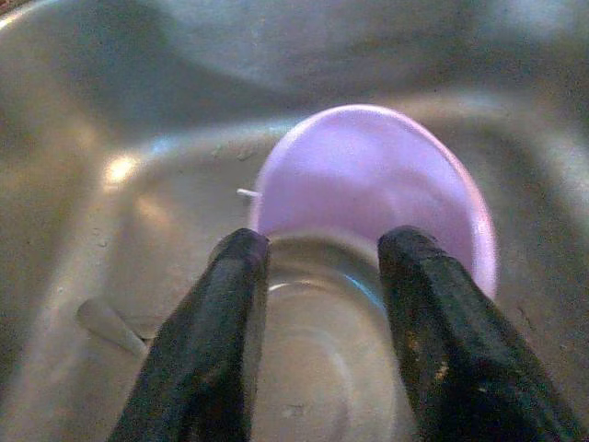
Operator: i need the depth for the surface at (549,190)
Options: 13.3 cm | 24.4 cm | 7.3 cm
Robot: 24.4 cm
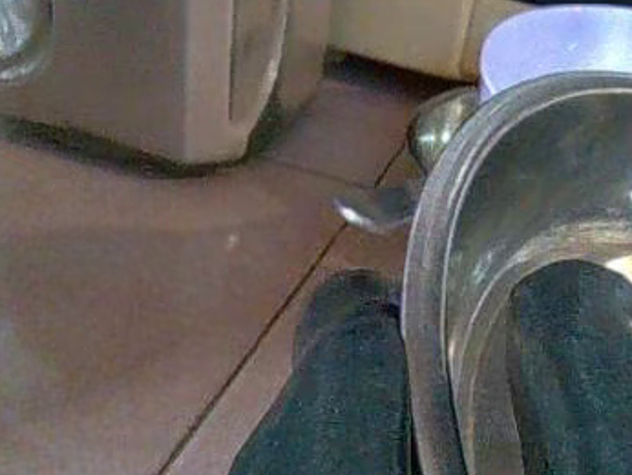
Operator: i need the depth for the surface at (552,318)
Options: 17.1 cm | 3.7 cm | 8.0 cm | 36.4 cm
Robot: 8.0 cm
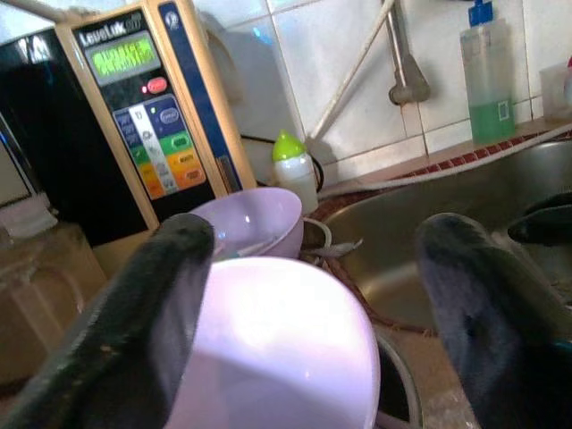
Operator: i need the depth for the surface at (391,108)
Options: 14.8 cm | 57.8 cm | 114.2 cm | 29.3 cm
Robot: 57.8 cm
